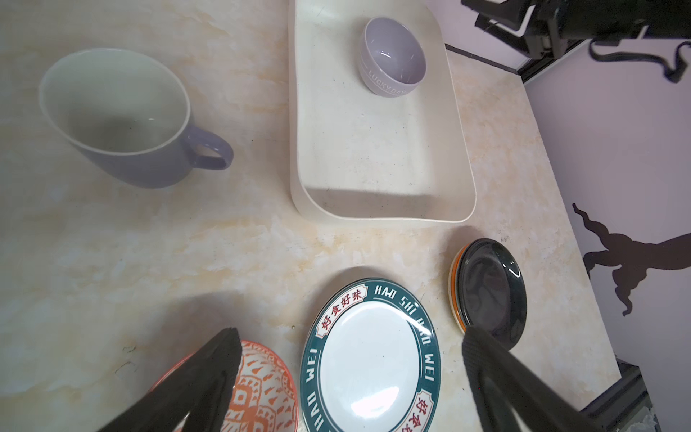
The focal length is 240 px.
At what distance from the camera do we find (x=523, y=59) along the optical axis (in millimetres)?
682

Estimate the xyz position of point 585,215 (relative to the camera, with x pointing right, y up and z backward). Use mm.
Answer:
(597, -20, -608)

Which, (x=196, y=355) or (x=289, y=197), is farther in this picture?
(x=289, y=197)

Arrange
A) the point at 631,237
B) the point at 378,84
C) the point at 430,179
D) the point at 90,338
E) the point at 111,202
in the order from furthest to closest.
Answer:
the point at 631,237 > the point at 430,179 > the point at 378,84 > the point at 111,202 > the point at 90,338

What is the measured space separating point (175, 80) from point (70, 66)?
65 mm

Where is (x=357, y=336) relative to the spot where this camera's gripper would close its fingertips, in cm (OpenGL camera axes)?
(1.2, -9.7, -20.2)

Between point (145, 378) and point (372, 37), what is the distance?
0.479 m

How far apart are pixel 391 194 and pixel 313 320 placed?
200 mm

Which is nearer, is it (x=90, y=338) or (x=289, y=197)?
(x=90, y=338)

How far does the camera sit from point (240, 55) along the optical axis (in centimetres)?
33.0

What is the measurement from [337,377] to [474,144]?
46.9 centimetres

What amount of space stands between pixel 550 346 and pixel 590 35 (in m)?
0.466

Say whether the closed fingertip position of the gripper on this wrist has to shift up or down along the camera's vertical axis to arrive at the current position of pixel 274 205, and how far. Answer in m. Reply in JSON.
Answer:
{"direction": "up", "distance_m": 0.053}

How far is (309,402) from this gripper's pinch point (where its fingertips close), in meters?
0.206

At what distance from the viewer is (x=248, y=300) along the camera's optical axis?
26.0 cm

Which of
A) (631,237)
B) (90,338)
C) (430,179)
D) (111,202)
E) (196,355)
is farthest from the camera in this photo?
(631,237)

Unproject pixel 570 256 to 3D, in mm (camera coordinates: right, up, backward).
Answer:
(501, -105, -542)

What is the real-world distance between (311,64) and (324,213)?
252mm

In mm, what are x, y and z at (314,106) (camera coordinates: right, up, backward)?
(-50, 138, -356)

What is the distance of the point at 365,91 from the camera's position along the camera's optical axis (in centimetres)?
40.7

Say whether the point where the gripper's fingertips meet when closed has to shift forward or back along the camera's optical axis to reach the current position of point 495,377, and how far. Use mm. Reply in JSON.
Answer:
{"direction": "back", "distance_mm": 18}

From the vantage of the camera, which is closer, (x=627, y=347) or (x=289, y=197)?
(x=289, y=197)

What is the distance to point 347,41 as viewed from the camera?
1.376 feet

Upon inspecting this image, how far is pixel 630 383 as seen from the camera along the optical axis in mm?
507

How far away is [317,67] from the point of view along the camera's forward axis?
0.377 meters

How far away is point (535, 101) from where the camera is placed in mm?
699

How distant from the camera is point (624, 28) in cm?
20.2
